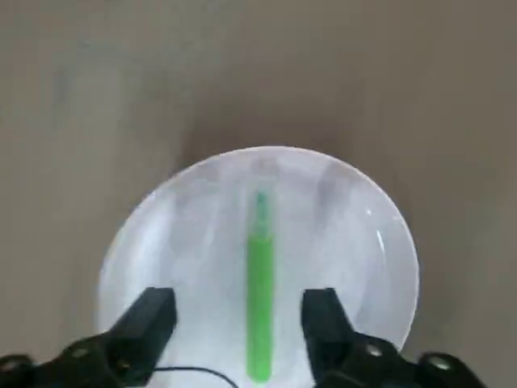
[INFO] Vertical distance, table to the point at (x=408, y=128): 0.0 cm.
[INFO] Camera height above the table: 17.7 cm.
